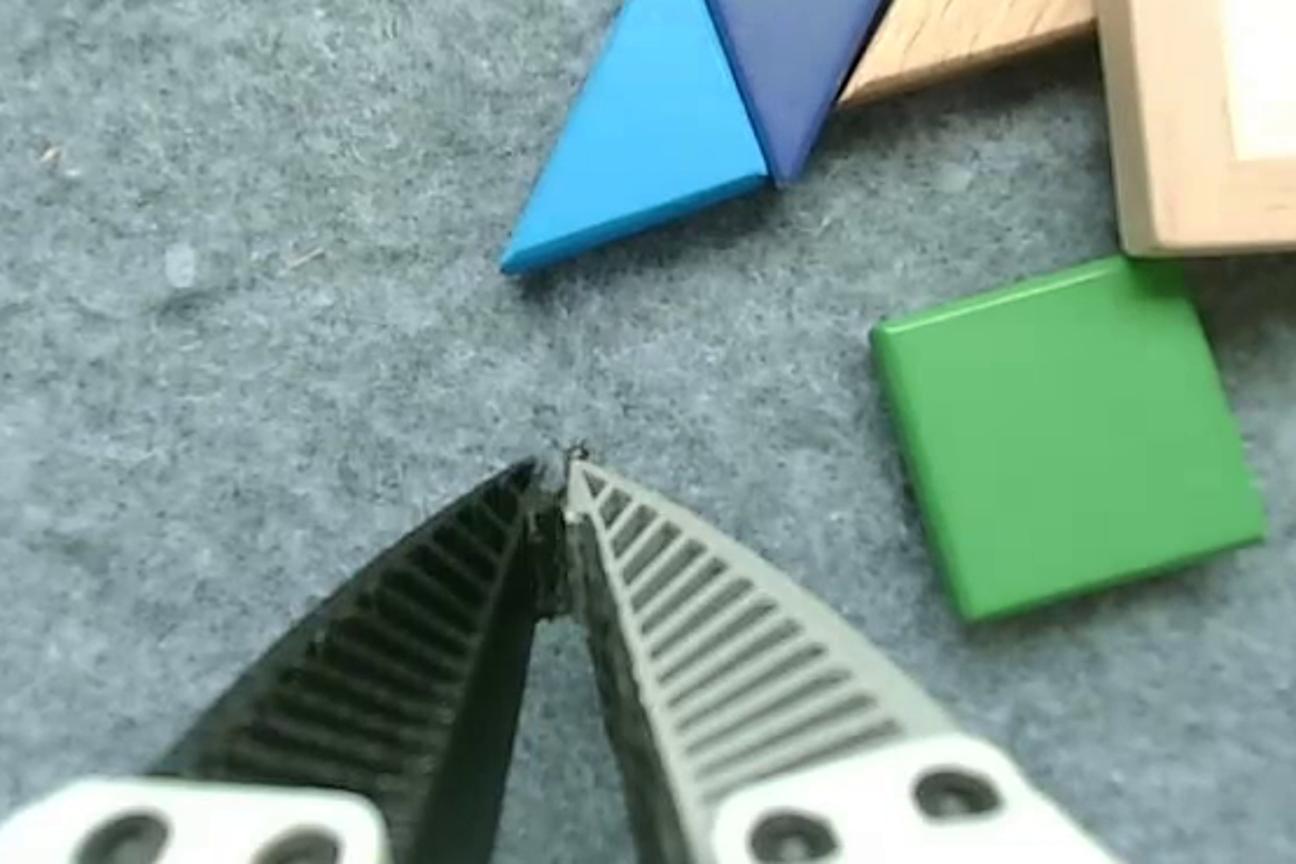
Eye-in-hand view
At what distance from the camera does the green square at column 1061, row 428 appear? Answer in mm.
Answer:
Along the camera's viewing axis, the green square at column 1061, row 428 is 118 mm out.
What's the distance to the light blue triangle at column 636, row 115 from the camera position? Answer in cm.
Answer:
The camera is separated from the light blue triangle at column 636, row 115 by 12.6 cm.
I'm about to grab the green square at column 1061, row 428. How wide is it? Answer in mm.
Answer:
A grasp on the green square at column 1061, row 428 requires a jaw opening of about 35 mm.
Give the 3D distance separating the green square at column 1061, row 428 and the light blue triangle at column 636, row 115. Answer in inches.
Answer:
Taking depth into account, the green square at column 1061, row 428 and the light blue triangle at column 636, row 115 are 2.4 in apart.
